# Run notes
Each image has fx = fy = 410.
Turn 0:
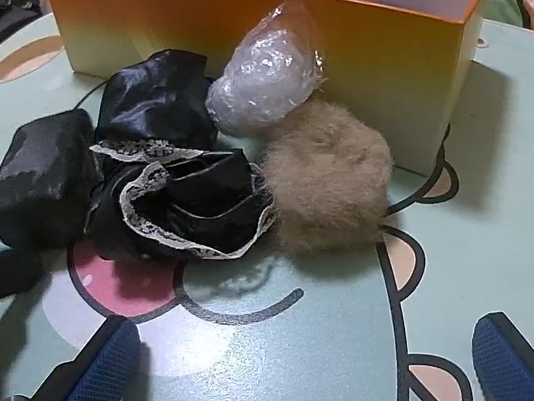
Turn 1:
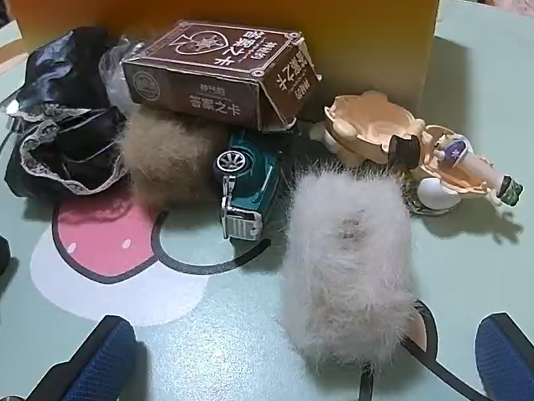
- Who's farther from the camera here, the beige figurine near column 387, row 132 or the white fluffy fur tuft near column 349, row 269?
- The beige figurine
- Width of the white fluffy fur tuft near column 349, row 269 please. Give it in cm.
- 3.2 centimetres
